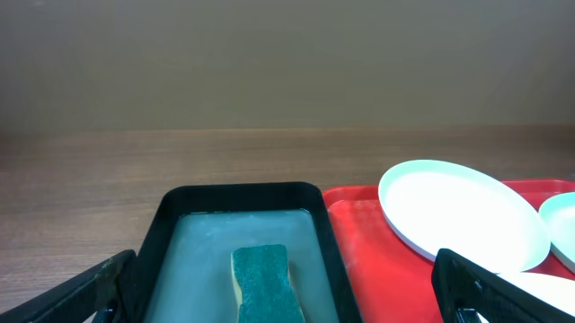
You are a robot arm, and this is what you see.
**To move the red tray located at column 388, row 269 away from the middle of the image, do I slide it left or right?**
right

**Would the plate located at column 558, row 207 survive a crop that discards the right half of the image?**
no

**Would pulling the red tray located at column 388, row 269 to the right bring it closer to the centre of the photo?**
no

